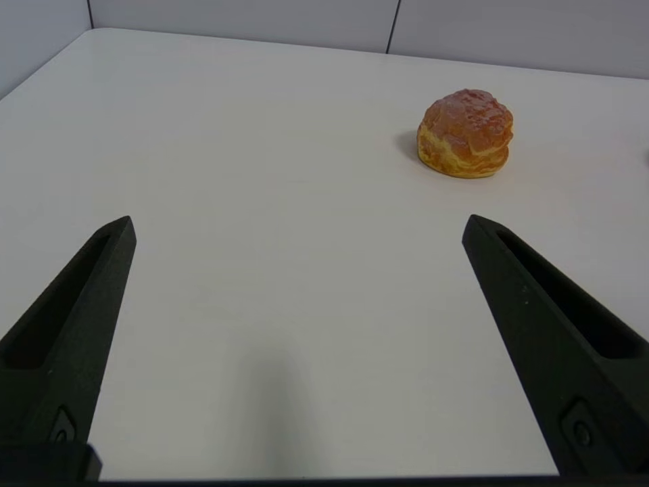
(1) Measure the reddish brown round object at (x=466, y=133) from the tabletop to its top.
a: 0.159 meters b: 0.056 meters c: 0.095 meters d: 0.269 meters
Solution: b: 0.056 meters
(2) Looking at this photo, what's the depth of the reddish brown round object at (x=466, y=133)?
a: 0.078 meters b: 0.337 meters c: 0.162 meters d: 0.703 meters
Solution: b: 0.337 meters
